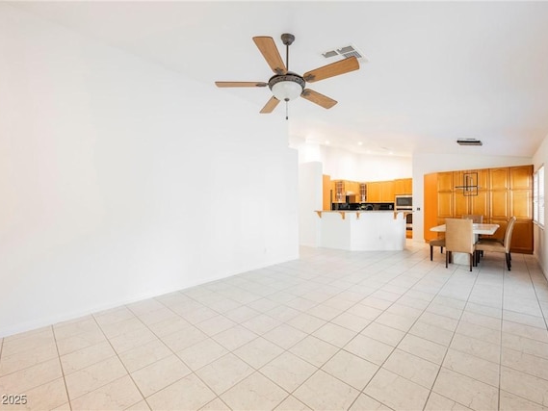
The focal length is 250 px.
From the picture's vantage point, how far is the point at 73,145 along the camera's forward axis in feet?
9.34

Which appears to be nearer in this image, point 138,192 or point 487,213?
point 138,192

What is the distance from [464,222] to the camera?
4502 mm

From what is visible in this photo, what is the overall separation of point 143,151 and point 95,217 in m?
1.01

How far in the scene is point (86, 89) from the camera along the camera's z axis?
2.94m

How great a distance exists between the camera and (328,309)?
295 cm

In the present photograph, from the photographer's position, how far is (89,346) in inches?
90.4

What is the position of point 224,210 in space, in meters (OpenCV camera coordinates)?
(-0.83, 0.08, 4.29)

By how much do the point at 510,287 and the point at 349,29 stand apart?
13.7ft

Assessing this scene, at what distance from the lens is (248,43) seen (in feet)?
9.32

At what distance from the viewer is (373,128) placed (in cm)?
529

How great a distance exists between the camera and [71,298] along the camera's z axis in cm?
284

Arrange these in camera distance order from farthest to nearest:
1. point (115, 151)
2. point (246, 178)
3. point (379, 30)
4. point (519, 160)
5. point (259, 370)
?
point (519, 160)
point (246, 178)
point (115, 151)
point (379, 30)
point (259, 370)

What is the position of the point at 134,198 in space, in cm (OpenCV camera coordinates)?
(-182, -9, 330)

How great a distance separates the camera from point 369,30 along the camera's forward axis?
2.34 m

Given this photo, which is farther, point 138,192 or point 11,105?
point 138,192

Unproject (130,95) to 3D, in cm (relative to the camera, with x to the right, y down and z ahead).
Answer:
(-185, -142, 327)

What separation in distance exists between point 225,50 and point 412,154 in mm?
6962

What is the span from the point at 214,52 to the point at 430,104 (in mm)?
3127

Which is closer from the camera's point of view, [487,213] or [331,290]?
[331,290]

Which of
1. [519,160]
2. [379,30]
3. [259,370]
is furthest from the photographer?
[519,160]

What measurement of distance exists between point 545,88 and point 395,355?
129 inches

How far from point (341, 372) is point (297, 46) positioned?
124 inches
